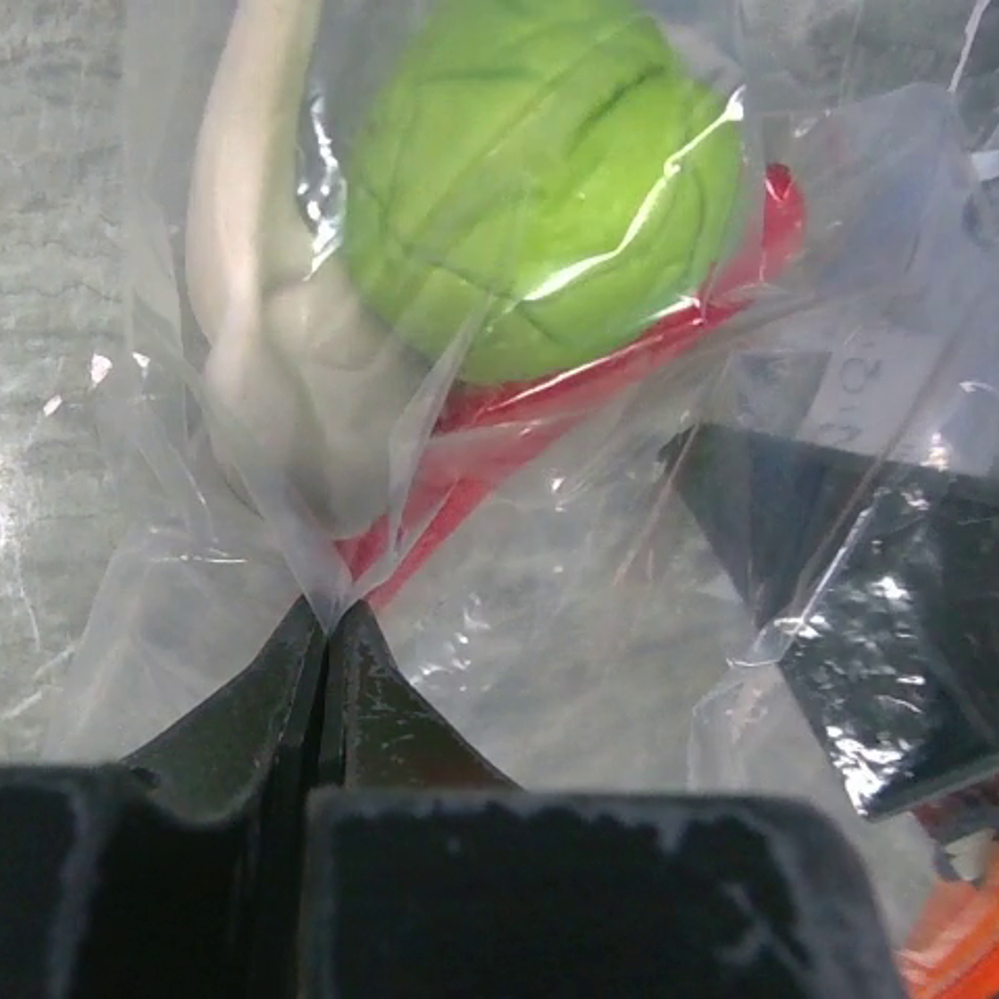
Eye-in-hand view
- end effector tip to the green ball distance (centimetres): 8.0
